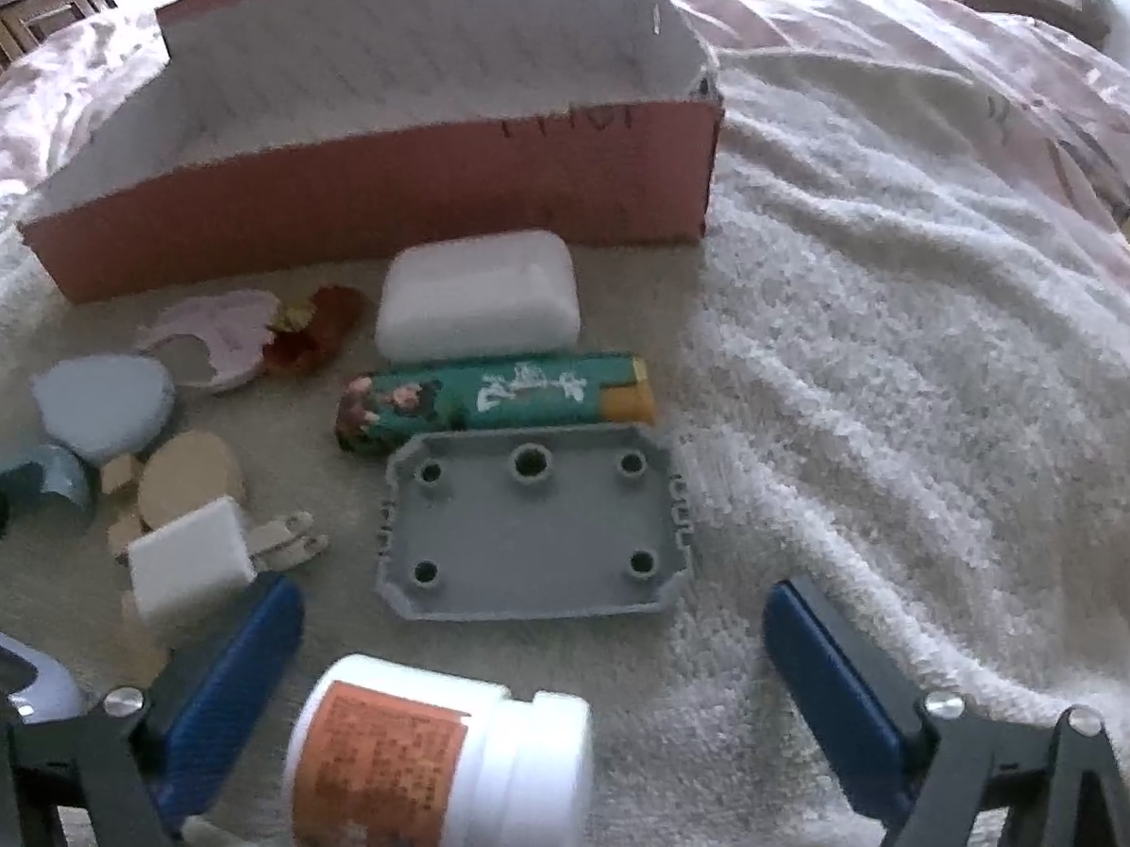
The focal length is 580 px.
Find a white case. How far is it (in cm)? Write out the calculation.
Pixel: (482, 296)
Edges: (380, 304), (575, 288)
Size in the image = √((575 - 380)² + (304 - 288)²) = 196 px
Physical size ≈ 5.3 cm
Depth = focal length × physical size / size in the image = 580 × 5.3 / 196 = 15.7 cm
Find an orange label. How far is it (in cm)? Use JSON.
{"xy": [377, 761], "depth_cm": 6.9}
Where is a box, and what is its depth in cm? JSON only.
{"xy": [382, 92], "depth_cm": 27.5}
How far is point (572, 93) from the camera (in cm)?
25.3
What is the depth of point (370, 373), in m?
0.146
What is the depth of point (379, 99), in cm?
26.9
